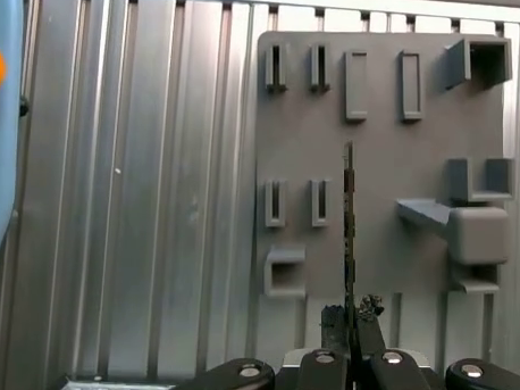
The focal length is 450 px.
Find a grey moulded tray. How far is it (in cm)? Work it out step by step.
Pixel: (416, 99)
Edge pixels: (383, 34), (383, 292)
Apparent size = 292 - 34 = 258 px
Real size: about 21.4 cm
Distance = focal length * real size / apparent size = 450 * 21.4 / 258 = 37.3 cm
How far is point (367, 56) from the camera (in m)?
0.374
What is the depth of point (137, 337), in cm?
36.4
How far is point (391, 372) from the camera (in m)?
0.105
